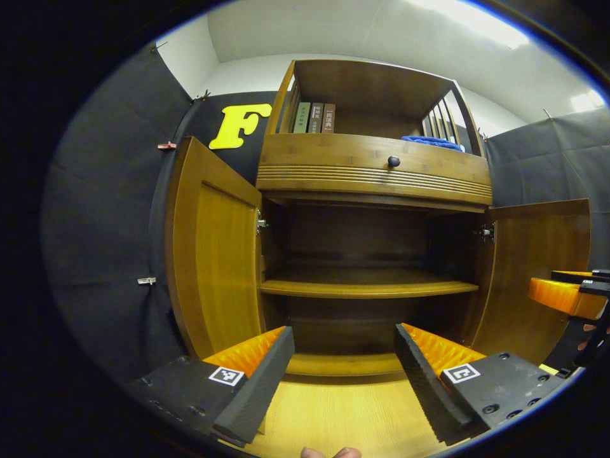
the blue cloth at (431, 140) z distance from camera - 44.3 cm
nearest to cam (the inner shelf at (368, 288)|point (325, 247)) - the inner shelf at (368, 288)
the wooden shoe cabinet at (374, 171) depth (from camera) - 38.0 cm
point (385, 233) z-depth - 71.7 cm
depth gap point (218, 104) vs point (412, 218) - 15.1 cm
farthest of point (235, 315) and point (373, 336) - point (373, 336)
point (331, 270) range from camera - 63.0 cm
